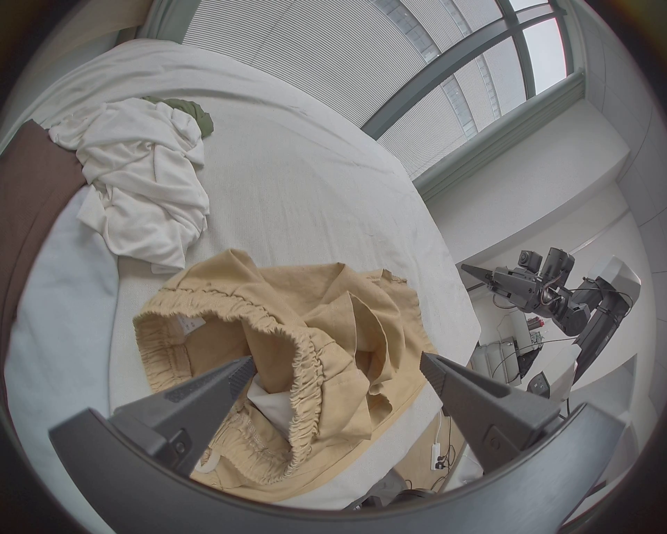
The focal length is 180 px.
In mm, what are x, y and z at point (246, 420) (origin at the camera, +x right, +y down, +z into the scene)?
(-75, 132, 116)

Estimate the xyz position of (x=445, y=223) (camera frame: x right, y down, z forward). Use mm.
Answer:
(1209, -480, 1712)

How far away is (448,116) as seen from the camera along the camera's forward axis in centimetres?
100.0

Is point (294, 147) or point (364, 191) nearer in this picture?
point (294, 147)

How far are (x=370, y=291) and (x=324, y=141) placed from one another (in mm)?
513

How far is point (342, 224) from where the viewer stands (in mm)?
360

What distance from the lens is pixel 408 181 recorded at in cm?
109.6

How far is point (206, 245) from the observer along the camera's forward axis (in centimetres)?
17.9

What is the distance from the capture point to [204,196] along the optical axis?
177mm

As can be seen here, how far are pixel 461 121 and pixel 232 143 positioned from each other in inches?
69.44

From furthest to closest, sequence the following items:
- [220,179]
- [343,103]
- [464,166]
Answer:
[464,166] > [343,103] > [220,179]

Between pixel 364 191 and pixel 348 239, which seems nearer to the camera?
pixel 348 239

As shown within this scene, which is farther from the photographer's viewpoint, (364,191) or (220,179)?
(364,191)

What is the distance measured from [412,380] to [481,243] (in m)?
1.854

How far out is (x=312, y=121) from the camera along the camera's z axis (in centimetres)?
52.6

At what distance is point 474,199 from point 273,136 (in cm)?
199.0

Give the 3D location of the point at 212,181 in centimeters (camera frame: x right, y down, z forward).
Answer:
(-17.1, -12.1, 20.9)

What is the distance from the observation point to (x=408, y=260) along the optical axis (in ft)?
1.596

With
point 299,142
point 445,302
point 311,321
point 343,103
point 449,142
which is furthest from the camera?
point 449,142

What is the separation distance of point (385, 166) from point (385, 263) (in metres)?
0.700

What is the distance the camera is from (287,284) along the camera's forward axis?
211 millimetres

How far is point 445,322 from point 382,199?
1.500ft

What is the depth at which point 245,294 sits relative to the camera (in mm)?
124
